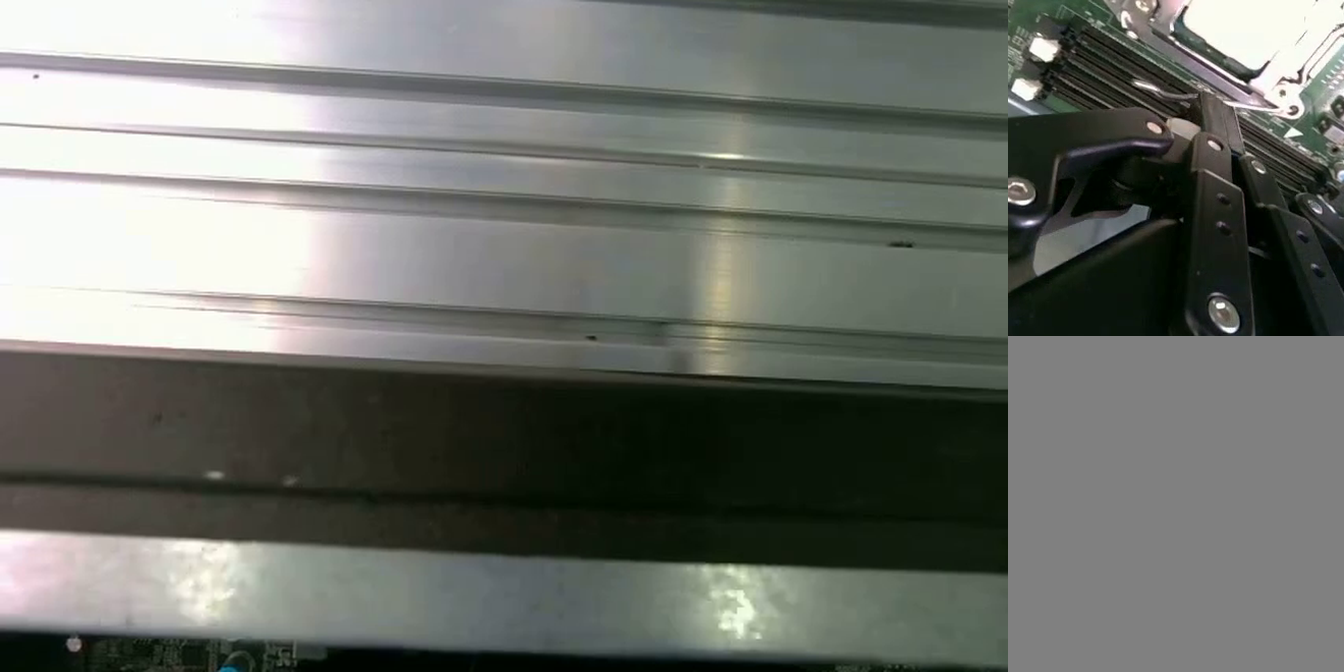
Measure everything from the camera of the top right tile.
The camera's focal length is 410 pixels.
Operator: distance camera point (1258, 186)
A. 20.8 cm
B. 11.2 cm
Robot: B.
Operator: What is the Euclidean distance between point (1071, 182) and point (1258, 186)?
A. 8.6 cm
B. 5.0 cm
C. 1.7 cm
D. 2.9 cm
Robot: B.
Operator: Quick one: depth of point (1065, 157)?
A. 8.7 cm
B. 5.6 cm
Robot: A.
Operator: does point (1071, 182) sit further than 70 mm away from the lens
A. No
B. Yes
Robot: B.
